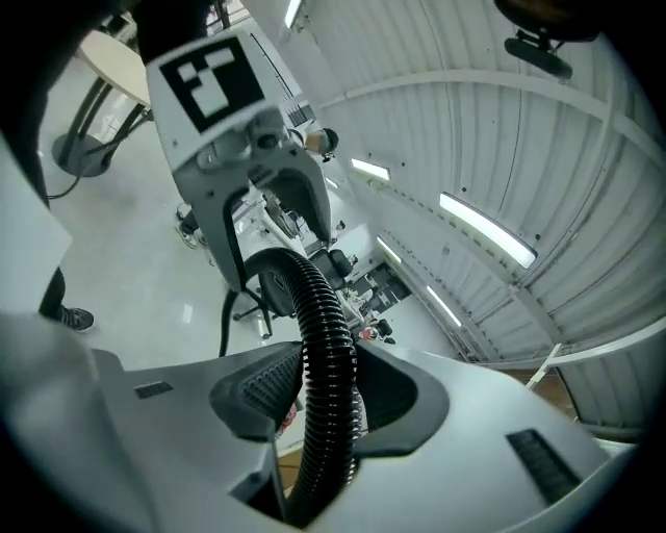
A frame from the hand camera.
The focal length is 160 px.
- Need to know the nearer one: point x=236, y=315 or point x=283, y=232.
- Point x=236, y=315.
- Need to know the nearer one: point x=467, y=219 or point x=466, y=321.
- Point x=467, y=219.
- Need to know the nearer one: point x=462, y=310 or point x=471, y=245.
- Point x=471, y=245.
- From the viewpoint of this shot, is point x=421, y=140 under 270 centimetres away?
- Yep.
